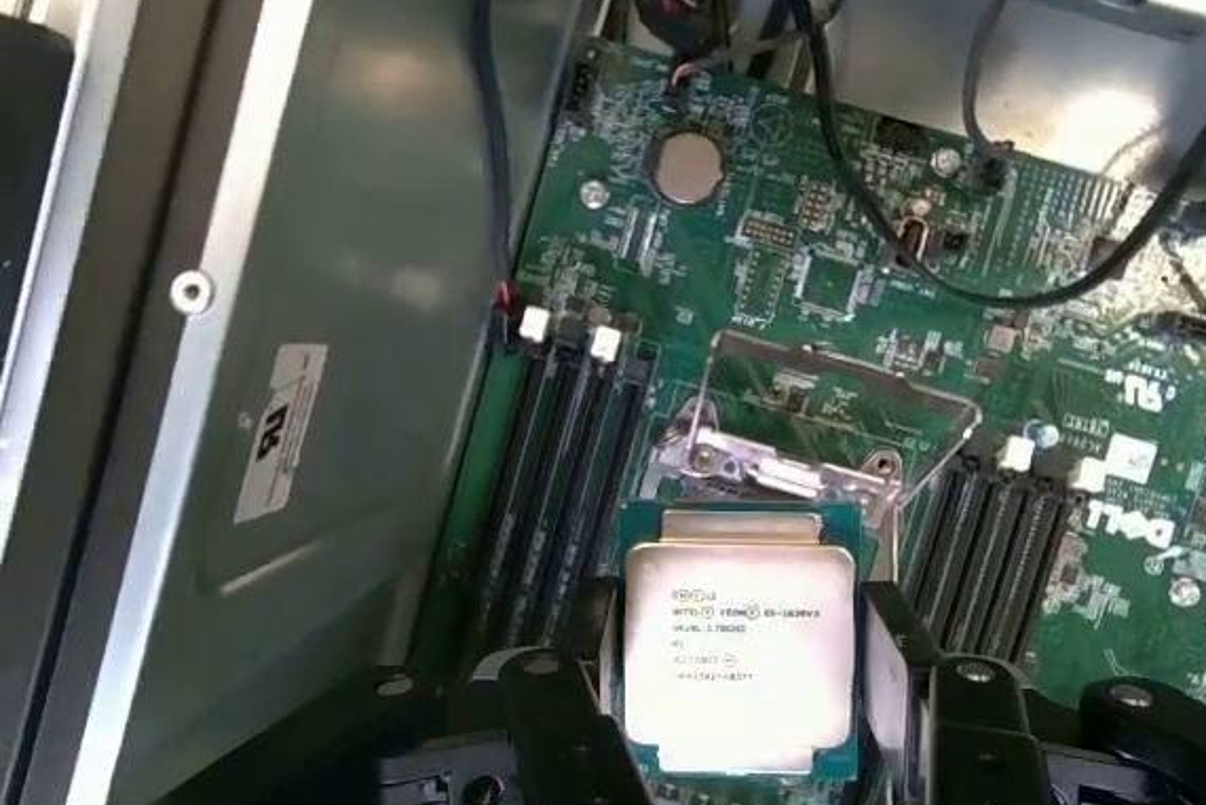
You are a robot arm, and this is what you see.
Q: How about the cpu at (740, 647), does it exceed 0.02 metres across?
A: Yes.
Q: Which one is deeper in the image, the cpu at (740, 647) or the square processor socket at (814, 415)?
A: The square processor socket.
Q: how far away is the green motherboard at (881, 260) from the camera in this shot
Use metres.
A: 0.24 metres.
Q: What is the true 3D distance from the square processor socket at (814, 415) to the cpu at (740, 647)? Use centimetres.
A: 11 centimetres.
